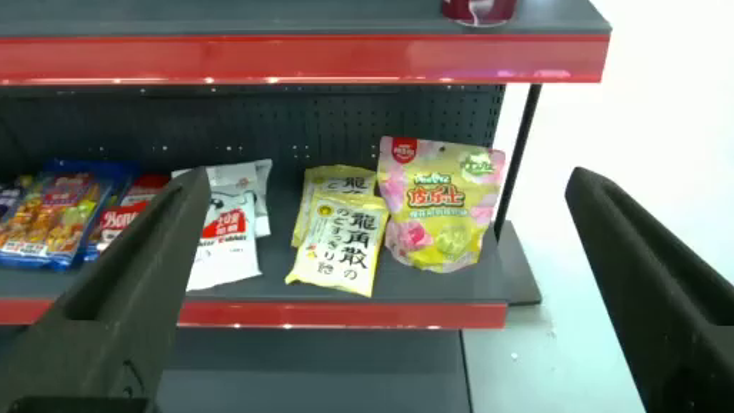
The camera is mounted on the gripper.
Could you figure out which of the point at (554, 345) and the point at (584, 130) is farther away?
point at (584, 130)

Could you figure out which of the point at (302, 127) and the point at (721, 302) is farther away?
point at (302, 127)

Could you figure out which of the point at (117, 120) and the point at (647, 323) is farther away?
point at (117, 120)

